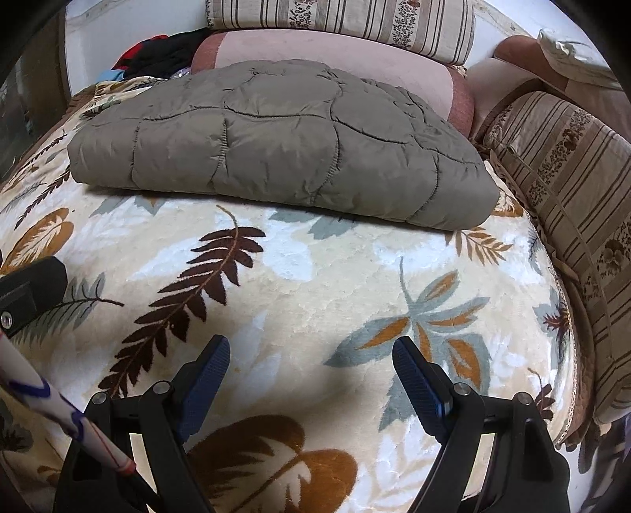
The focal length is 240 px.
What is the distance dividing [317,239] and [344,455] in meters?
0.184

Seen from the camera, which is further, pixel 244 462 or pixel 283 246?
pixel 283 246

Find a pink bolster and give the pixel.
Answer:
[335, 55]

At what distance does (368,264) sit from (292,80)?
0.208 m

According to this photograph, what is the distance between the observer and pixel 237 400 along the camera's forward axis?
0.441 feet

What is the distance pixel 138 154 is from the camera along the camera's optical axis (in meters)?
0.169

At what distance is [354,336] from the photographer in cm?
17.5

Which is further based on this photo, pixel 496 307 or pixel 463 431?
pixel 496 307

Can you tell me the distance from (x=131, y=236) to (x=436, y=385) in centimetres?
26.8

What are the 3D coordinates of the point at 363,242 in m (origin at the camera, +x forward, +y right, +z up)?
(0.235, 0.051, 0.029)

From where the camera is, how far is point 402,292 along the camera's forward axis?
0.206 meters

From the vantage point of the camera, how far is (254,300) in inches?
7.04

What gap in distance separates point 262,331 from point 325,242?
10.5 cm

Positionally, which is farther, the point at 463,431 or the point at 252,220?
the point at 252,220

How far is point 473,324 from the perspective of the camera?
18.9cm

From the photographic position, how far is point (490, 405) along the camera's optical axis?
61 millimetres

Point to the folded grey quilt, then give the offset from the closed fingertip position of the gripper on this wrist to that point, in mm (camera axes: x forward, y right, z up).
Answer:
(276, 138), offset (49, -30, 147)

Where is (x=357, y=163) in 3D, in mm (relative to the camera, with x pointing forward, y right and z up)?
(189, 39, 92)

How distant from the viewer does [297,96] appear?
0.602ft
